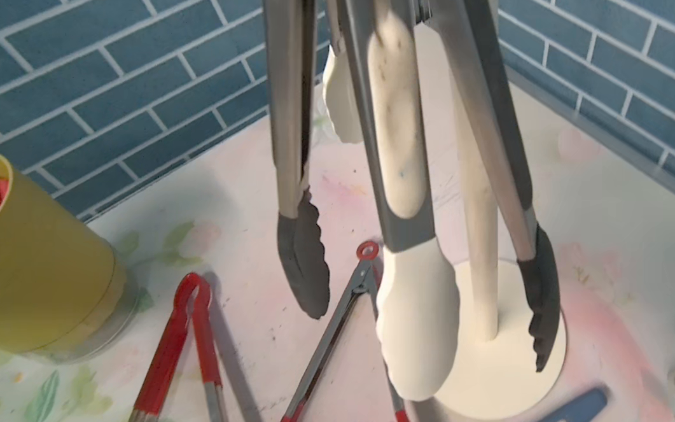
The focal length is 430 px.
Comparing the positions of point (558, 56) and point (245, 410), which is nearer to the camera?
point (245, 410)

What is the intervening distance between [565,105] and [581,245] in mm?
216

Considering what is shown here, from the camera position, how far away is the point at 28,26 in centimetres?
49.6

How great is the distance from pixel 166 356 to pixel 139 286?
4.00 inches

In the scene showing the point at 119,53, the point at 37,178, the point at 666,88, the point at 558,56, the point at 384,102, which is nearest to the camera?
the point at 384,102

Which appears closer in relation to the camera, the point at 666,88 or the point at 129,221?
the point at 666,88

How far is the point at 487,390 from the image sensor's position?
347 millimetres

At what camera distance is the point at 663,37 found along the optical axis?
14.06 inches

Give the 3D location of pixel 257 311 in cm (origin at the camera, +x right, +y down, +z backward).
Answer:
(-7.1, 9.3, -45.9)

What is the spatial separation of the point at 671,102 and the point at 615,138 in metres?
0.090

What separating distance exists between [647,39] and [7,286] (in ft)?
1.926

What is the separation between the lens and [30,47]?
50.6 cm

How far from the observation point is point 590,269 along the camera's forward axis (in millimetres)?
379

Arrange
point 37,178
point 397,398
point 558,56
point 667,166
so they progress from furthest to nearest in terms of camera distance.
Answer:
point 37,178, point 558,56, point 667,166, point 397,398

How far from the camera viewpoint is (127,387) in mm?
454

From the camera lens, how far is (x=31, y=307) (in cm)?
41.0

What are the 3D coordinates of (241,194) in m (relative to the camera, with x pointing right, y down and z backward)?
(-0.103, -0.018, -0.545)

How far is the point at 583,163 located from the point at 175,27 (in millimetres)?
493

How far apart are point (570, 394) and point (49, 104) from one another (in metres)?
0.589

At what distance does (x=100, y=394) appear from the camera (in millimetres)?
457

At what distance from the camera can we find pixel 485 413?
0.339 metres

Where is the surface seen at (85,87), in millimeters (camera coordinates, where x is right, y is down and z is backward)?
(-260, -125, -550)

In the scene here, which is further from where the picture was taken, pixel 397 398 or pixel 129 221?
pixel 129 221
